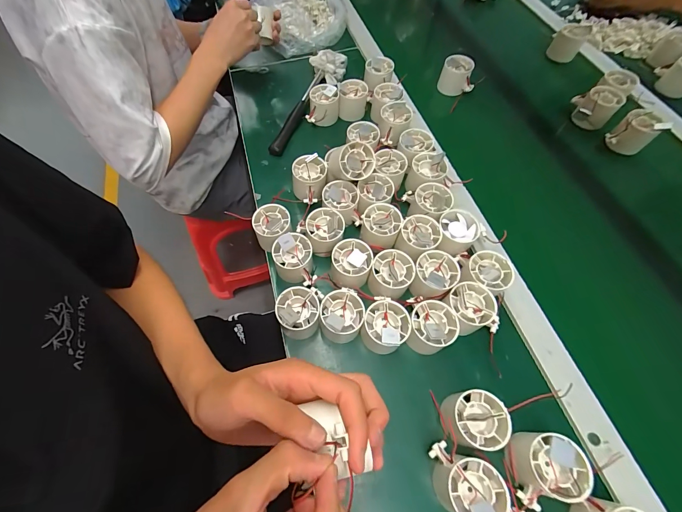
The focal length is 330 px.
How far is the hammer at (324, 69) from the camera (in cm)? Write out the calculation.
Opposite edges: (330, 49), (281, 155)
Physical size across the line of sight ≈ 22.9 cm
Size in the image = √((330 − 281)² + (155 − 49)²) = 117 px
Depth = focal length × physical size / size in the image = 330 × 22.9 / 117 = 64.6 cm
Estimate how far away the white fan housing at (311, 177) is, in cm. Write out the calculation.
Opposite edges: (308, 155), (308, 200)
Physical size across the line of sight ≈ 7.2 cm
Size in the image = 200 − 155 = 45 px
Depth = focal length × physical size / size in the image = 330 × 7.2 / 45 = 52.8 cm
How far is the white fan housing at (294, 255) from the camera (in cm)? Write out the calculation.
Opposite edges: (291, 232), (291, 283)
Physical size across the line of sight ≈ 7.1 cm
Size in the image = 283 − 232 = 51 px
Depth = focal length × physical size / size in the image = 330 × 7.1 / 51 = 45.9 cm
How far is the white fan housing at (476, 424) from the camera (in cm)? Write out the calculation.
Opposite edges: (444, 420), (511, 420)
Physical size across the line of sight ≈ 7.3 cm
Size in the image = 511 − 444 = 67 px
Depth = focal length × physical size / size in the image = 330 × 7.3 / 67 = 36.0 cm
